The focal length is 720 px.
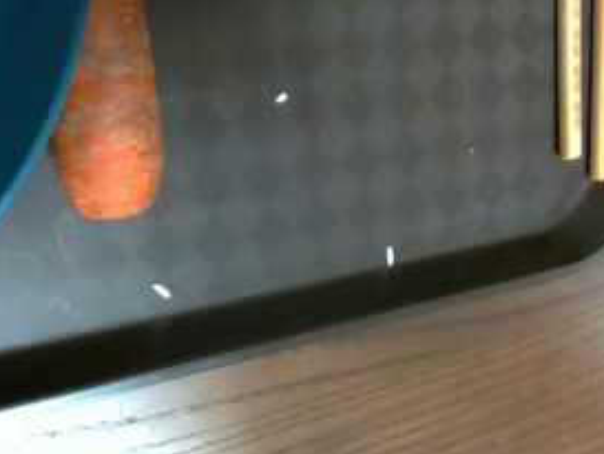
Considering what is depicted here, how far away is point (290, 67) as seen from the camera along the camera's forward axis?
22.6cm

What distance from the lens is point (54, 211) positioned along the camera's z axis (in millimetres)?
199

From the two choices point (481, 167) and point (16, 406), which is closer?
point (16, 406)

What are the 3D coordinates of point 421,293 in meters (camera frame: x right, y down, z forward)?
(0.042, 0.024, 0.256)

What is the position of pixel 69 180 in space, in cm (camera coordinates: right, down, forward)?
(-5.9, -1.2, 18.1)

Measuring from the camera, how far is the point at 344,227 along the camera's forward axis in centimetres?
24.3

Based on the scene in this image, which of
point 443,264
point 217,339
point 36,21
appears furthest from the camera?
point 443,264

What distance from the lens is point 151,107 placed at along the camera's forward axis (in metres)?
0.183

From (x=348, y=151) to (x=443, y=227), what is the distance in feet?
0.159

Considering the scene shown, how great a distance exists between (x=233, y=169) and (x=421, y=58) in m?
0.075

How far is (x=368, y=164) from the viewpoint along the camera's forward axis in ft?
0.799

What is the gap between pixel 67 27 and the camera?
147 mm

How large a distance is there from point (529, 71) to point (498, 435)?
0.145 meters

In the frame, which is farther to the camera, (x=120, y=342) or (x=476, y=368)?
(x=476, y=368)

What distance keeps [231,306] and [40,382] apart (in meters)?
0.063

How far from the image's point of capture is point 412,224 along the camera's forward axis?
10.05 inches

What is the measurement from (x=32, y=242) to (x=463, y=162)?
0.489 ft

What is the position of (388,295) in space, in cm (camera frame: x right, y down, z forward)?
(3.0, 2.4, 25.2)

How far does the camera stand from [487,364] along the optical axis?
28.8cm

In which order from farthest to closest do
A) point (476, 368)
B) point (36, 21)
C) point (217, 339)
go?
point (476, 368) > point (217, 339) > point (36, 21)

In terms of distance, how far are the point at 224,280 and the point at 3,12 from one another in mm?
101

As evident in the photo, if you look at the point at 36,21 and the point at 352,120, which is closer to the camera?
the point at 36,21

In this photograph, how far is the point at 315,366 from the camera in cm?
25.2
